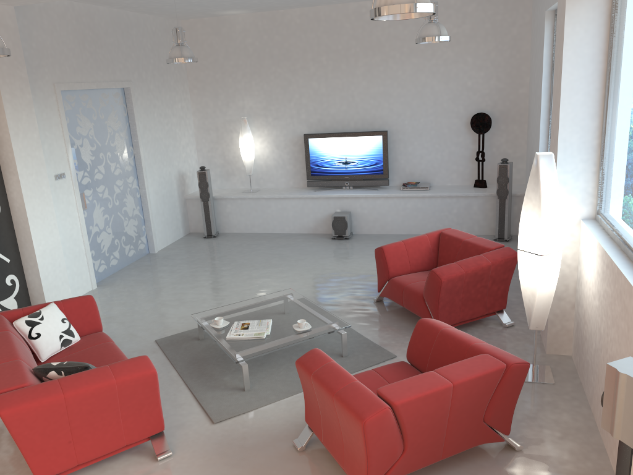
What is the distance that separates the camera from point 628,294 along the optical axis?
3064 mm

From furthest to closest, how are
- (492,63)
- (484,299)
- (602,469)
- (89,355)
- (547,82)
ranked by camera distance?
1. (492,63)
2. (547,82)
3. (484,299)
4. (89,355)
5. (602,469)

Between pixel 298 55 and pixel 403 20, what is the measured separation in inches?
68.4

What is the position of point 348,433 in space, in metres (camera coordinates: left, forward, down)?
(-0.18, 3.08, 1.10)

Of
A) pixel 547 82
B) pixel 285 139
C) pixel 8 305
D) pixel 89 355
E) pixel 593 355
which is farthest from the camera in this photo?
pixel 285 139

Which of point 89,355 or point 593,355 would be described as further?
point 89,355

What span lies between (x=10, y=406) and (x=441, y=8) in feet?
24.6

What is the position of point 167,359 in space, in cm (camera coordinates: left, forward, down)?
(138, 507, 113)

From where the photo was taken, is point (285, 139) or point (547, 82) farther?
point (285, 139)

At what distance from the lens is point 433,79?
8385 mm

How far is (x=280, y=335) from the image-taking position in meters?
4.74

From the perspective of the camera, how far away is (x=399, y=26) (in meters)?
8.30

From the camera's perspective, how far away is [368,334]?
17.4ft

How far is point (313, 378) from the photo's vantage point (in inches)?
132

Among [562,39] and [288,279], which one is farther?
[288,279]

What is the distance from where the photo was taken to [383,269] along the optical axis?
5.72m

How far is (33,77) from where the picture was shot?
6045mm

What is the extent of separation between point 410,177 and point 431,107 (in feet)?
3.75

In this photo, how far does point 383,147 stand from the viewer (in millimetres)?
8626

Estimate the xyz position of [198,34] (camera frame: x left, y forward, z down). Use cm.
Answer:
(196, 912, -338)

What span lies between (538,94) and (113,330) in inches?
231

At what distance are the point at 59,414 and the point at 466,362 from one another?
247 centimetres

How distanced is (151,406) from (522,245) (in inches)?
115
